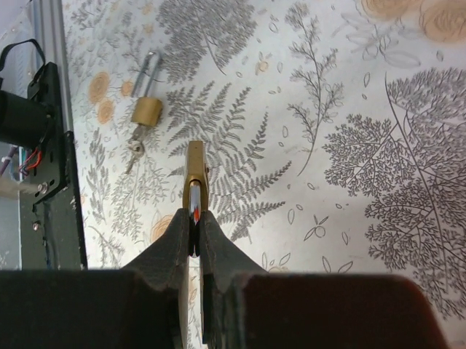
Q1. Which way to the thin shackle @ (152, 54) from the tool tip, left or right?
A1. left

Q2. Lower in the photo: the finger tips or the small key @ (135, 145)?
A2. the finger tips

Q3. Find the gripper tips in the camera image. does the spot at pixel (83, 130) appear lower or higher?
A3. higher

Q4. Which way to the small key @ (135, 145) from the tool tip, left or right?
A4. left

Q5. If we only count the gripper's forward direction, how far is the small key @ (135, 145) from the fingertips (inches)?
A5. 6 in

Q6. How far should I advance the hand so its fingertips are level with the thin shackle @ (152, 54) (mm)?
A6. 224 mm

